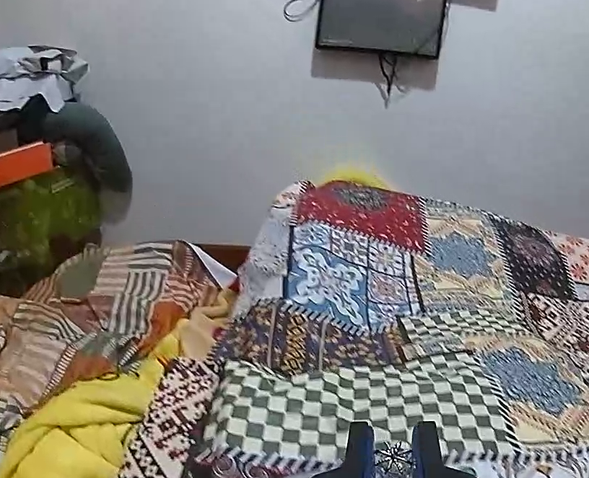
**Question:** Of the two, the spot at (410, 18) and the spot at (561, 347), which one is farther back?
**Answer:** spot at (410, 18)

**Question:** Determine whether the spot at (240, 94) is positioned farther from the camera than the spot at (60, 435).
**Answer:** Yes

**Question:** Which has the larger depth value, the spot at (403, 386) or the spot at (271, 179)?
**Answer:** spot at (271, 179)

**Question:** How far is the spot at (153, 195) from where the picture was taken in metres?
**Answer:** 1.69

